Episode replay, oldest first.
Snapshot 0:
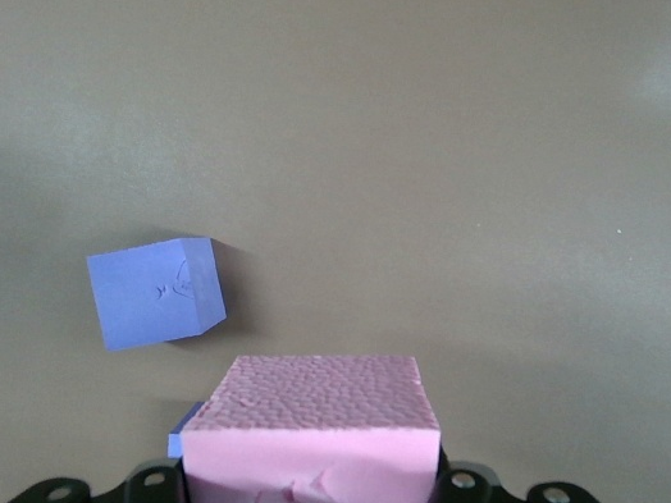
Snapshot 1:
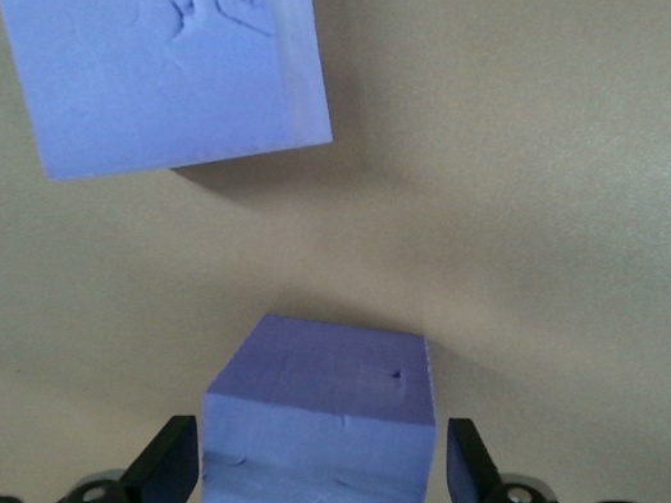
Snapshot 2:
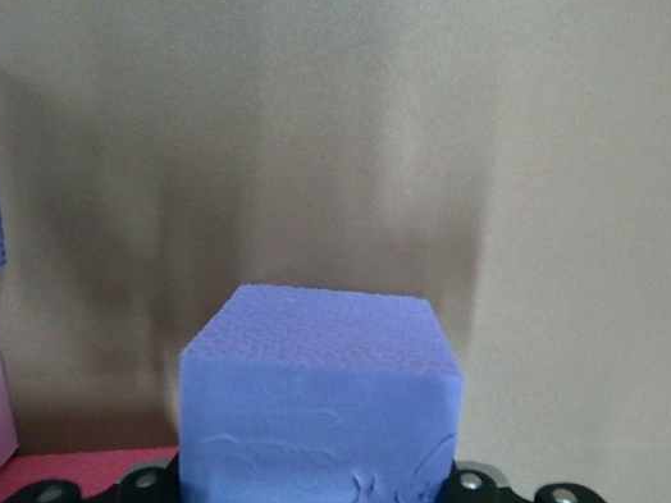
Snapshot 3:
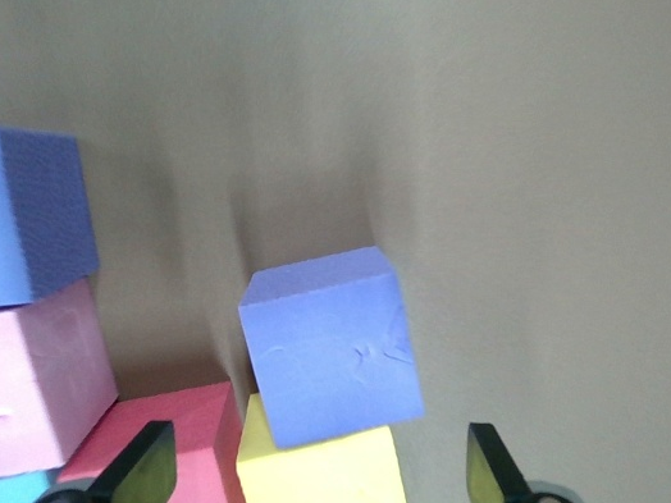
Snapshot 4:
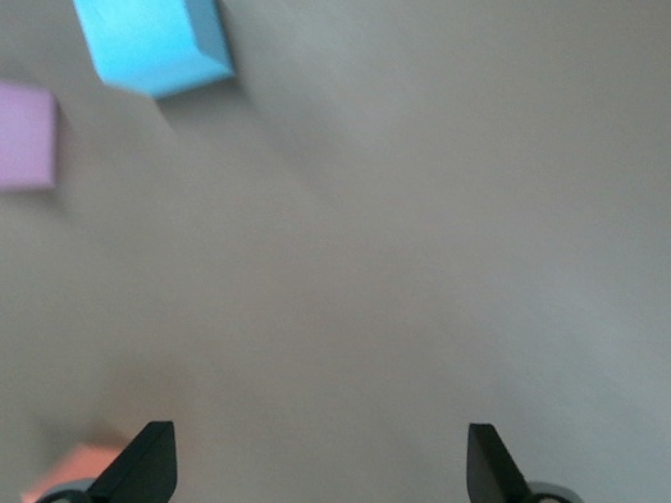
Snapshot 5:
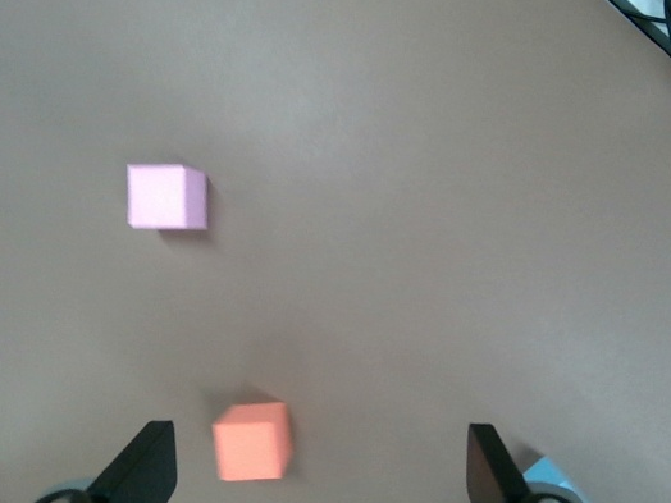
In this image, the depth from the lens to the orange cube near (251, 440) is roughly 506 millimetres.
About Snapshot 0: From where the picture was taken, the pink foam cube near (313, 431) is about 109 millimetres away.
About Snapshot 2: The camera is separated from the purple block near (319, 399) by 104 millimetres.
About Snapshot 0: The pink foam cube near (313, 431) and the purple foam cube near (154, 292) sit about 219 millimetres from each other.
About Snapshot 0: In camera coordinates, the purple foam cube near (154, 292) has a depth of 301 millimetres.
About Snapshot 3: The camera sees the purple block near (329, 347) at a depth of 173 millimetres.
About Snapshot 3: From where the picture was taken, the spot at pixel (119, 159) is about 226 millimetres away.
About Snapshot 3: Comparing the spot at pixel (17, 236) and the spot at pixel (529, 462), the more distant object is the spot at pixel (529, 462).
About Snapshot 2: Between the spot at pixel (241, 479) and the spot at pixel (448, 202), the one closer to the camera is the spot at pixel (241, 479).
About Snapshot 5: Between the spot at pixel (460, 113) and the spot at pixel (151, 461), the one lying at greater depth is the spot at pixel (460, 113).
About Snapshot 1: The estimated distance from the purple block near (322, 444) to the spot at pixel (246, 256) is 78 millimetres.
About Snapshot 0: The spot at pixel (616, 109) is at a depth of 345 millimetres.
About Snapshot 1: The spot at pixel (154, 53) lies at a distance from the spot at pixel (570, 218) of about 132 millimetres.
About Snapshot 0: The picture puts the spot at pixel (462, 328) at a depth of 356 millimetres.
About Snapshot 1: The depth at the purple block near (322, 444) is 125 millimetres.
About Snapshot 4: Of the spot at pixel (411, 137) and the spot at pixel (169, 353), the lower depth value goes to the spot at pixel (411, 137).
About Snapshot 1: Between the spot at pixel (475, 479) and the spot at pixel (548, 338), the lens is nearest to the spot at pixel (475, 479).
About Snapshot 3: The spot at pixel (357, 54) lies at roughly 224 millimetres from the camera.
